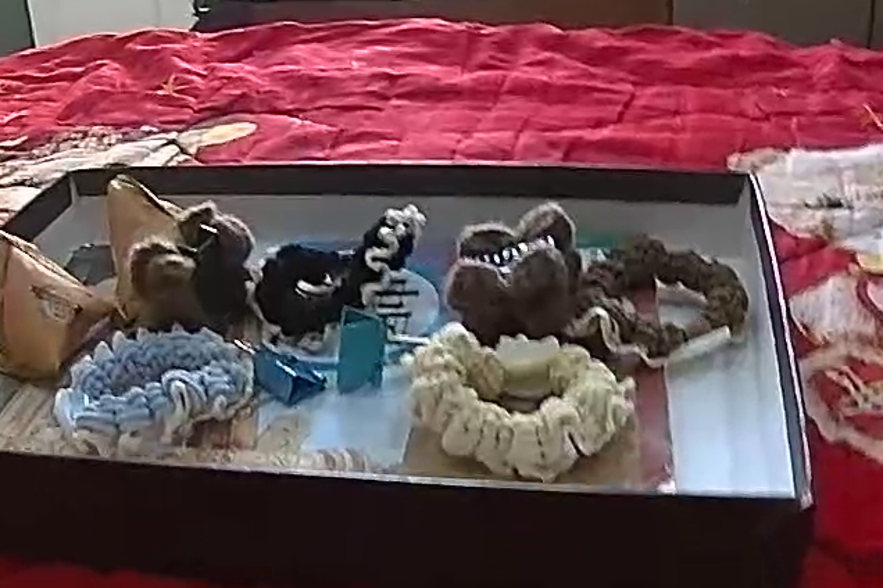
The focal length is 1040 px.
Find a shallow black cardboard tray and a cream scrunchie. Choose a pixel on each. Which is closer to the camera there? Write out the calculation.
Shallow black cardboard tray: at (572, 549), depth ~ 25.9 cm
Cream scrunchie: at (587, 405), depth ~ 31.3 cm
Depths: 25.9 < 31.3
Closer: shallow black cardboard tray
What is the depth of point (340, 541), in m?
0.267
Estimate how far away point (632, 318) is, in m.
0.357
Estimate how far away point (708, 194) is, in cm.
43.0
